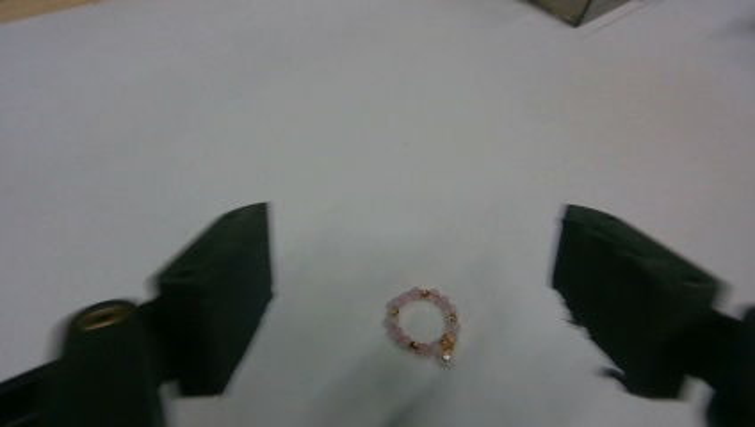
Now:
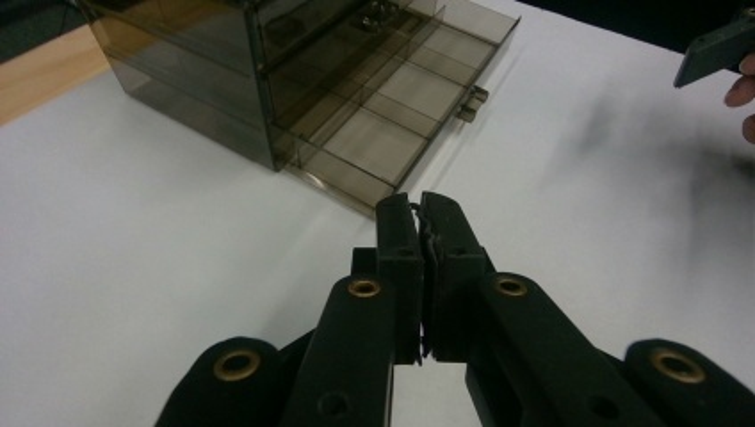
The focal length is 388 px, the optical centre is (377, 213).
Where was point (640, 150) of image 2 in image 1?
out of view
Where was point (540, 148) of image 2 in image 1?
[716, 18]
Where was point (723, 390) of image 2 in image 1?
on the gripper
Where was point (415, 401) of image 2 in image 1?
[589, 100]
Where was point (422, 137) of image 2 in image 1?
out of view
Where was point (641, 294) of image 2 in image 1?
out of view
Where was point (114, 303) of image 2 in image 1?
[394, 22]
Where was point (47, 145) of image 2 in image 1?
out of view
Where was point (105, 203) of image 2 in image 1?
out of view
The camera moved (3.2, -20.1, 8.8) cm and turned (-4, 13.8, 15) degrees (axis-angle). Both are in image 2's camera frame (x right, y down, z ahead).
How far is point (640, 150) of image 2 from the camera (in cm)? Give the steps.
In image 1: out of view, so can't triangulate
Depth by eye ≈ 28.5 cm
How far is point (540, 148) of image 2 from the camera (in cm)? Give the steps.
In image 1: (716, 18)
Lens distortion: small
Corrected for the turn = (716, 18) rotated by (4, -13.8, -15) degrees = (533, -48)
Parallax in y = -48 − 148 = -196 px
Pixels from centre = -48 − 213 = -261 px
Depth = (focal length × move down − pixels from centre × move ahead) / parallax = (388 × (-20.1) − (-261) × 8.8) / (-196) = (-7798.8 − (-2296.8)) / (-196) = -5502 / (-196) = 28.1 cm
